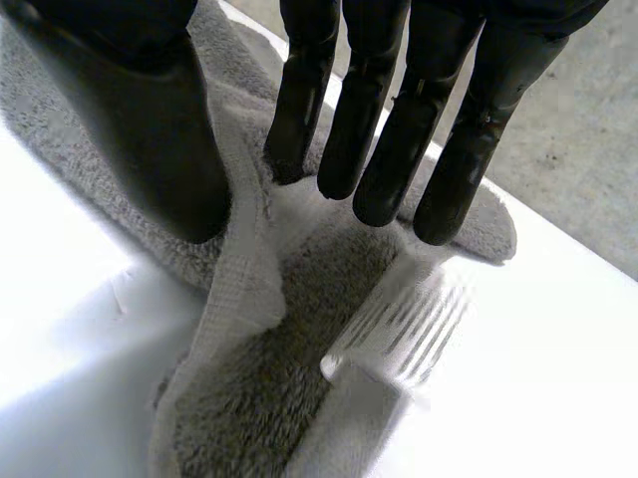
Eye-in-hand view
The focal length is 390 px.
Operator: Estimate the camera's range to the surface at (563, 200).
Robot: approximately 582mm
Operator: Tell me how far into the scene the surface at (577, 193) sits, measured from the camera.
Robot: approximately 571mm
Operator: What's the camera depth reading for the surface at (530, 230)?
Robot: approximately 514mm
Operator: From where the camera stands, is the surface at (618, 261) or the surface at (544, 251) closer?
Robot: the surface at (544, 251)
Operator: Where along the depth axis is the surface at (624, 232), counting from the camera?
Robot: approximately 549mm
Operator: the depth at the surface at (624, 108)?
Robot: approximately 522mm
